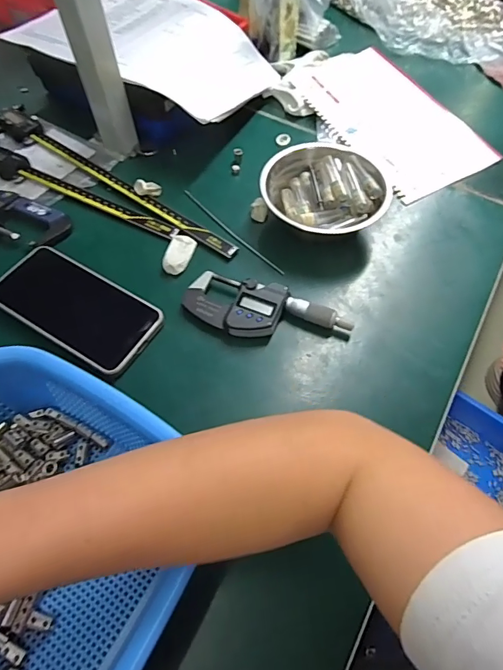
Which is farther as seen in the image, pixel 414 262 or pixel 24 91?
pixel 24 91

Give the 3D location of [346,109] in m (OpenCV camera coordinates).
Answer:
(0.127, -0.300, 0.537)

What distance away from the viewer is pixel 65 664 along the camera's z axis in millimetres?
274

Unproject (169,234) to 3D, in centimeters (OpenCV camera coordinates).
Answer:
(-8.5, -10.7, 44.1)

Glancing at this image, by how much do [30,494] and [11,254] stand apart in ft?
1.04

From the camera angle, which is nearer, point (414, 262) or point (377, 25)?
point (414, 262)

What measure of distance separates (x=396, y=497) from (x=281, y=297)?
0.22 m

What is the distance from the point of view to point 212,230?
0.44 meters

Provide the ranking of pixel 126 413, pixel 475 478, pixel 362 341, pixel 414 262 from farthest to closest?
pixel 475 478, pixel 414 262, pixel 362 341, pixel 126 413

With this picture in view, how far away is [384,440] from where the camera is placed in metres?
0.21

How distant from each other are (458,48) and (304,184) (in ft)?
1.47

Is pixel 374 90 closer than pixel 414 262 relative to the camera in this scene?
No

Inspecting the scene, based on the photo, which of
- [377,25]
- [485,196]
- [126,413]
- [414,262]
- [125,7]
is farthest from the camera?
[377,25]

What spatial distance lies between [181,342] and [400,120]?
408mm

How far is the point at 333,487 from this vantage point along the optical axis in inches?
7.94

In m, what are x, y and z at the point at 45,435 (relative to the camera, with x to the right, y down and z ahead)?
(-0.154, 0.074, 0.332)

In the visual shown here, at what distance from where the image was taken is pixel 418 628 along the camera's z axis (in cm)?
15.6

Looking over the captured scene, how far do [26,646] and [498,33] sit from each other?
0.97 m

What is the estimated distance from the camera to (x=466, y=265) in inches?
16.40

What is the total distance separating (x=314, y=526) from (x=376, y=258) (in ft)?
0.99

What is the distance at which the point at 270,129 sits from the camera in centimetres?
53.8

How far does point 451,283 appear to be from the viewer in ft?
1.33

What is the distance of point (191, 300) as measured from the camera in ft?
1.29
